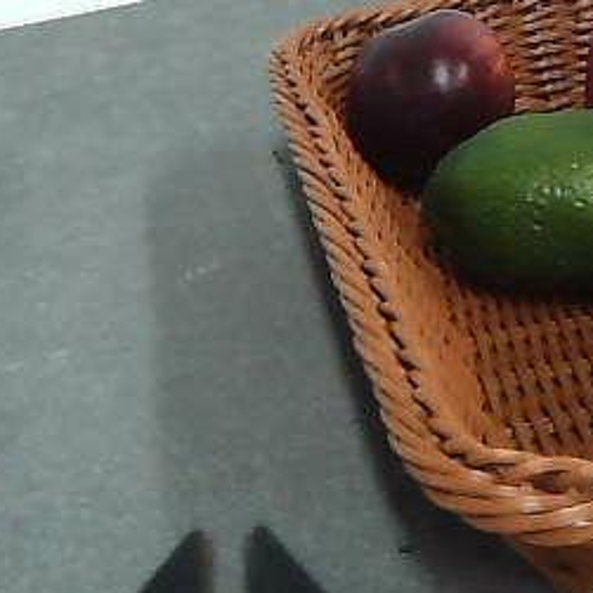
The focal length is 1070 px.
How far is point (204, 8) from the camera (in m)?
0.68
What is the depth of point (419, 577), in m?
0.27
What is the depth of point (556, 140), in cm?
31.7
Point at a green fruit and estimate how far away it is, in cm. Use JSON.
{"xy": [546, 201], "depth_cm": 30.9}
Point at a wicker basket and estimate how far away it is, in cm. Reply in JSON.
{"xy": [513, 409], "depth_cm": 29.8}
